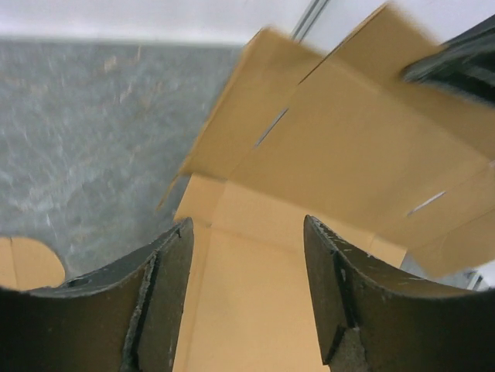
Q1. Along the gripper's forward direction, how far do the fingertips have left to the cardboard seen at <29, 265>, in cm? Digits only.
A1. 5

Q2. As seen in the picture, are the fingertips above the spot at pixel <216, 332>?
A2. yes

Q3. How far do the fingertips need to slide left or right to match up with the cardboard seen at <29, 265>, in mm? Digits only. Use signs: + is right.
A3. -211

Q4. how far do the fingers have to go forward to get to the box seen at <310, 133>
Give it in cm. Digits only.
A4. 16

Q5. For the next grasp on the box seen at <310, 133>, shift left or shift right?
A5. right

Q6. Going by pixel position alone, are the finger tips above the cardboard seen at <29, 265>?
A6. yes

